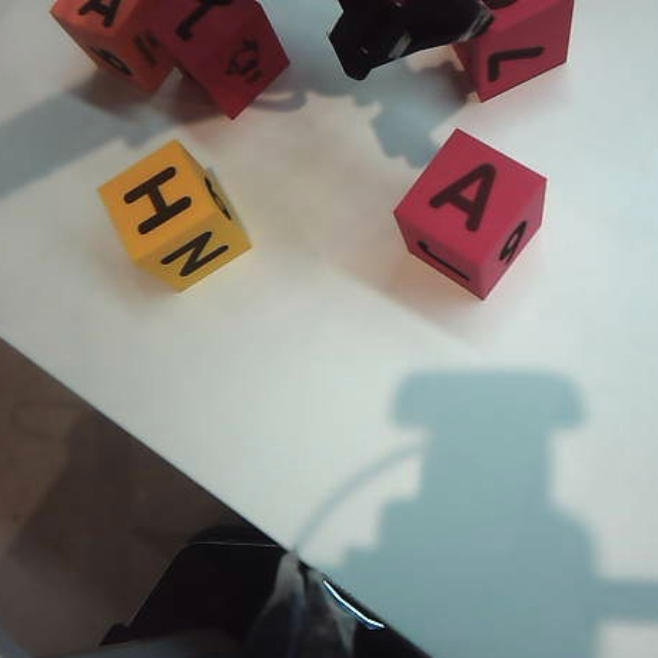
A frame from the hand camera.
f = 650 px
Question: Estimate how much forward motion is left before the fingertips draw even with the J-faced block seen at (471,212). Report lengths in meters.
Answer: 0.221

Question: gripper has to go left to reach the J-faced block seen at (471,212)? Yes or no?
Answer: no

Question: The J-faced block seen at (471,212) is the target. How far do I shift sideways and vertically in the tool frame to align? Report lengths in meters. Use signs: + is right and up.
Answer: (0.053, -0.023)

